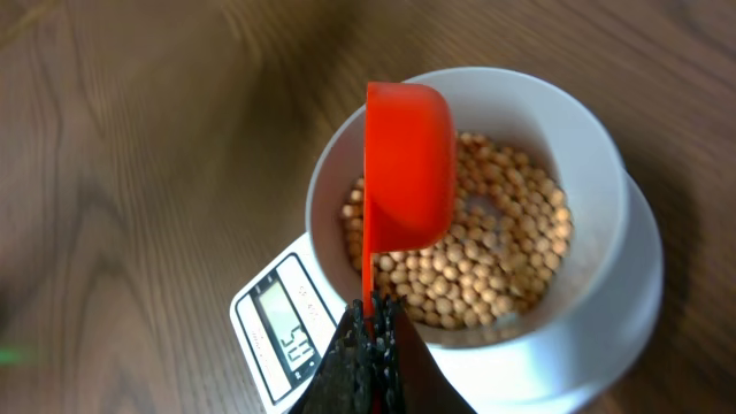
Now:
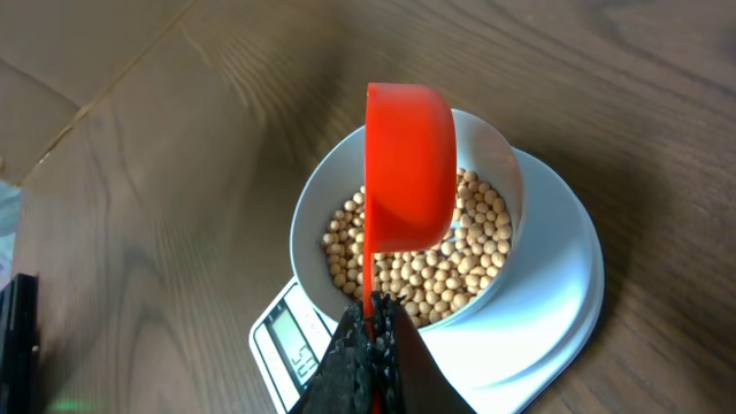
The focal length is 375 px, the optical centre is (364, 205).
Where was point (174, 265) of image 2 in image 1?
[140, 211]
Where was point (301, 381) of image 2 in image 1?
[292, 366]
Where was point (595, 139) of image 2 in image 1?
[651, 135]
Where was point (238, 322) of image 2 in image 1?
[216, 287]
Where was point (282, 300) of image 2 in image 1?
[273, 271]
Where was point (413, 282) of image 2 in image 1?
[448, 275]
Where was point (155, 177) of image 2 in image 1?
[122, 107]
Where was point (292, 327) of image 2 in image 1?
[284, 303]
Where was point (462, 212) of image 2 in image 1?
[512, 199]
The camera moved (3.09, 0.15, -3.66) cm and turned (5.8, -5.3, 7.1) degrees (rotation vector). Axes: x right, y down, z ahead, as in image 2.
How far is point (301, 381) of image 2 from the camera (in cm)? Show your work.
In image 1: (292, 366)
Lens distortion: small
With the camera's turn undone = (292, 366) rotated by (-5.8, 5.3, -7.1) degrees = (348, 417)
Disparity in x = 348 - 301 = 47 px
Pixels from centre = 348 - 364 = -16 px
Depth = (focal length × move right - pixels from centre × move ahead) / disparity = (375 × 3.09 - (-16) × (-3.66)) / 47 = (1158.75 - 58.56) / 47 = 1100.19 / 47 = 23.4 cm
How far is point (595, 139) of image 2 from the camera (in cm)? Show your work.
In image 1: (651, 135)
Lens distortion: small
With the camera's turn undone = (651, 135) rotated by (-5.8, 5.3, -7.1) degrees = (694, 131)
Disparity in x = 694 - 595 = 99 px
Pixels from centre = 694 - 364 = 330 px
Depth = (focal length × move right - pixels from centre × move ahead) / disparity = (375 × 3.09 - 330 × (-3.66)) / 99 = (1158.75 - (-1207.8)) / 99 = 2366.55 / 99 = 23.9 cm
